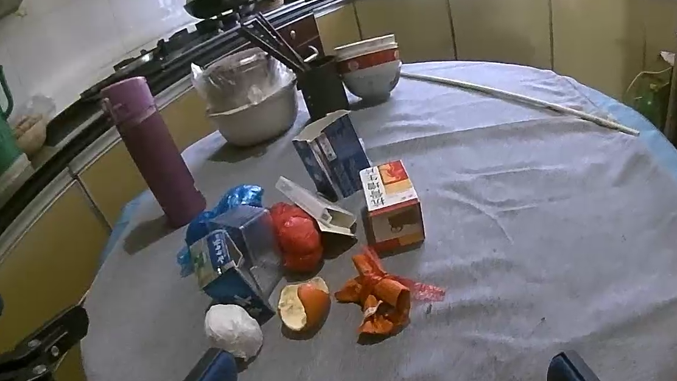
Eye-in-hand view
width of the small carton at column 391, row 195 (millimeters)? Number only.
47

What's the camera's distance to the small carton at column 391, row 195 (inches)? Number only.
13.6

